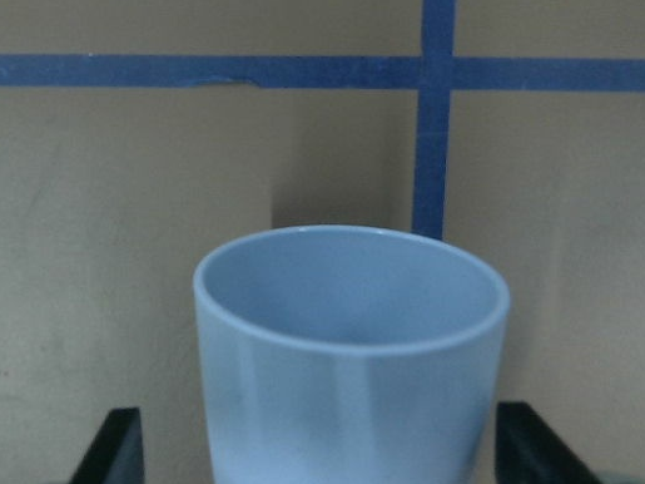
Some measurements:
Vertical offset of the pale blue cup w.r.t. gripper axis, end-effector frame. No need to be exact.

You need 1 inch up.

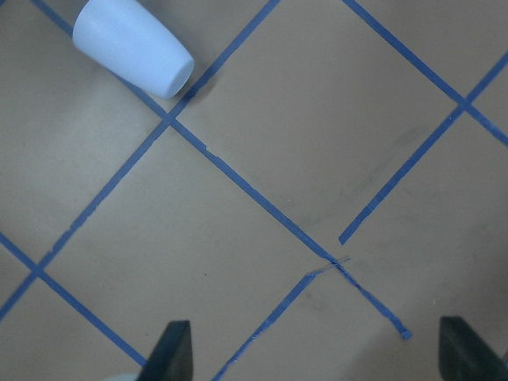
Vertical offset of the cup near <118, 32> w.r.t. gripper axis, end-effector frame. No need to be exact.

You need 7 inches up.

